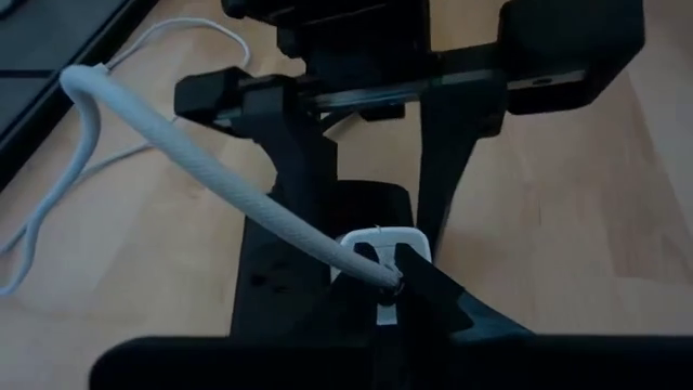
Compute the norm of the vector from the surface at (628, 147) to the surface at (134, 332).
1) 130.0 centimetres
2) 66.0 centimetres
3) 33.6 centimetres
3

Compute the norm of the vector from the surface at (59, 372) to the surface at (471, 133).
1) 16.7 centimetres
2) 11.1 centimetres
3) 25.0 centimetres
4) 7.4 centimetres
3

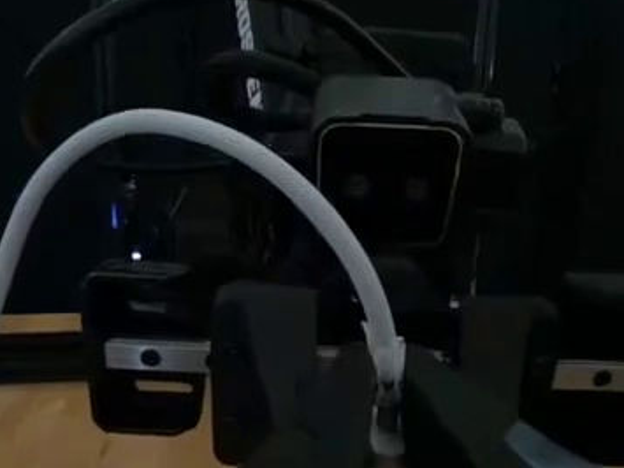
Compute the norm of the vector from the surface at (375, 400) to the surface at (584, 296).
1) 6.4 centimetres
2) 10.7 centimetres
2

Compute the norm of the vector from the surface at (123, 456) to the surface at (510, 465).
1) 77.1 centimetres
2) 18.6 centimetres
3) 37.8 centimetres
3

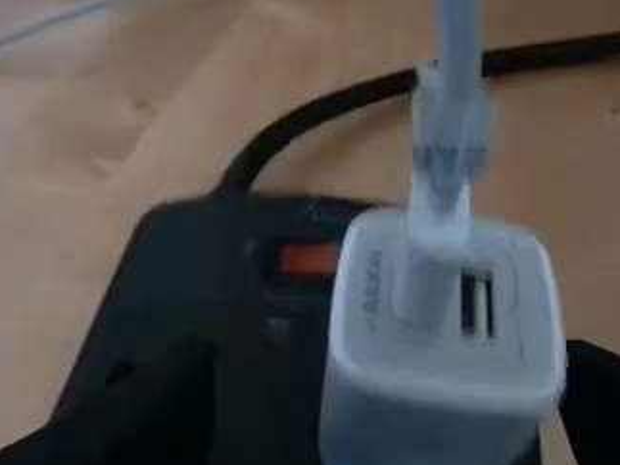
Compute the norm of the vector from the surface at (29, 421) to the surface at (563, 414).
1) 12.0 centimetres
2) 5.9 centimetres
1

Compute the norm of the vector from the surface at (210, 198) to the surface at (605, 179).
1) 13.4 centimetres
2) 7.9 centimetres
3) 22.6 centimetres
1

